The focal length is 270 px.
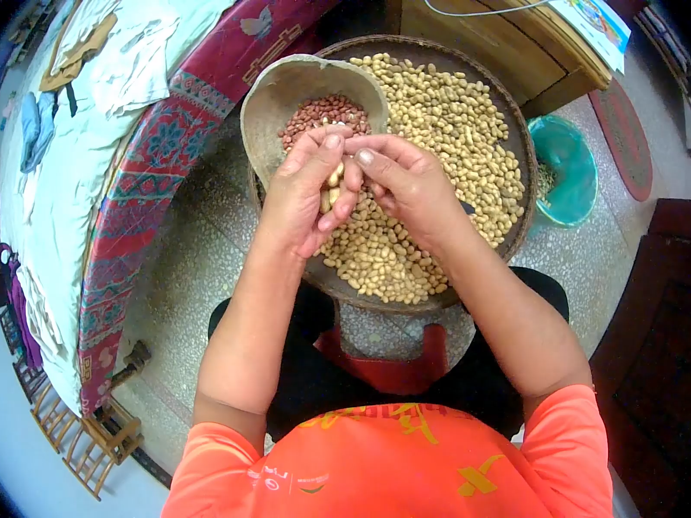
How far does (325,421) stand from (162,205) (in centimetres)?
50.4

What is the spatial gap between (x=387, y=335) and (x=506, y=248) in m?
0.477

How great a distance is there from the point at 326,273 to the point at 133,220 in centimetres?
39.7

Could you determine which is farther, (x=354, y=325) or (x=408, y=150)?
(x=354, y=325)

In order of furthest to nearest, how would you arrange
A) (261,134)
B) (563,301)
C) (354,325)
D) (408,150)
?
1. (354,325)
2. (261,134)
3. (563,301)
4. (408,150)

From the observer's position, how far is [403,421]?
26.6cm

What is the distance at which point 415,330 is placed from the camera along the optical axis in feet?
2.483

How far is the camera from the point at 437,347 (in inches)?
25.34

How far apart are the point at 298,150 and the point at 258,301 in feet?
0.500

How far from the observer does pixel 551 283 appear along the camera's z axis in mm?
294

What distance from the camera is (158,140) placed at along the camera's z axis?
0.324 metres

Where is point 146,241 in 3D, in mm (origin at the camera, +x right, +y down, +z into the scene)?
(-754, -71, 797)

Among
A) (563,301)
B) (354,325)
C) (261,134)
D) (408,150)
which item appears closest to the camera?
(408,150)

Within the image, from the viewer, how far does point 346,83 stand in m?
0.349

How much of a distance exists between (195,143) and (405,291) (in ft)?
1.560

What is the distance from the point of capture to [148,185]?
372mm

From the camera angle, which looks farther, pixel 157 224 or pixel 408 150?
pixel 157 224

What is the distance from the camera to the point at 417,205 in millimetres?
217

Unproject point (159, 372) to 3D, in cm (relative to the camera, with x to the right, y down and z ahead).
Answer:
(-82.9, 50.4, 88.7)

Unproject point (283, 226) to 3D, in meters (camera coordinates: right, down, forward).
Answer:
(-0.054, -0.028, 0.225)

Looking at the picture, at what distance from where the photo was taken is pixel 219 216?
30.43 inches

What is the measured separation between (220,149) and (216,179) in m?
0.099

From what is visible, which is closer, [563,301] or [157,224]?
[563,301]
